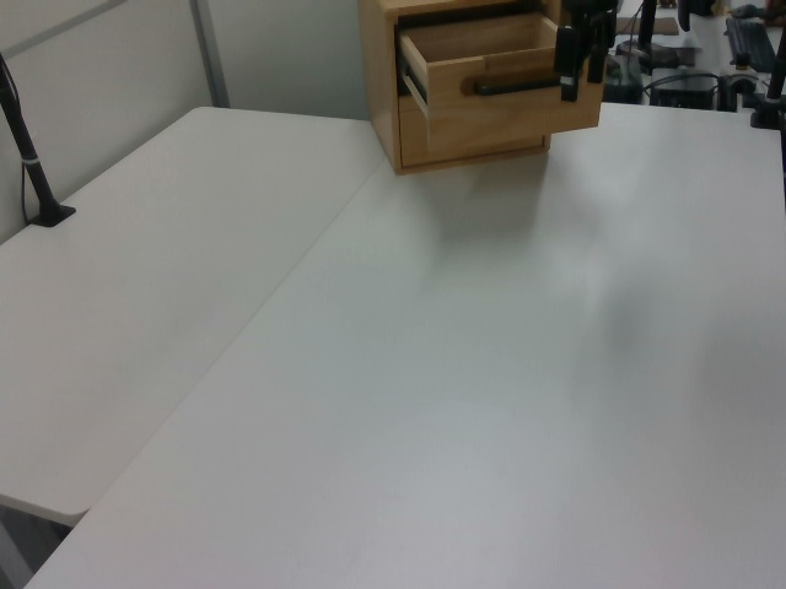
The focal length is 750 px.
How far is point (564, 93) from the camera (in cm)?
104.3
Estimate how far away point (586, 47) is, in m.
1.01
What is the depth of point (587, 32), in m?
1.01
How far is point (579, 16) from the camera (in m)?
0.99
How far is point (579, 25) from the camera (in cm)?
100.1
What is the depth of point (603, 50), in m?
1.07
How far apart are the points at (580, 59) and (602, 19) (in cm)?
7.6
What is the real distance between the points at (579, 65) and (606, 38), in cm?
7.8
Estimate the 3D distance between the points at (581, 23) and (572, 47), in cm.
3.8
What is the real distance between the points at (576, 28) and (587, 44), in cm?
3.2
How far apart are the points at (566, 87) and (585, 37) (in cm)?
6.9
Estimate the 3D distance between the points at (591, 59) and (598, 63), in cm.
1.2
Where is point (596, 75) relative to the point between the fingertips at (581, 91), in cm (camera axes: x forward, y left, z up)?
1.8, -2.6, 2.8
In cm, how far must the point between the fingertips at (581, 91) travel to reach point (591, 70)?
4.5
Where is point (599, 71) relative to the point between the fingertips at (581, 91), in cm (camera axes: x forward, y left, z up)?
1.3, -3.0, 3.2
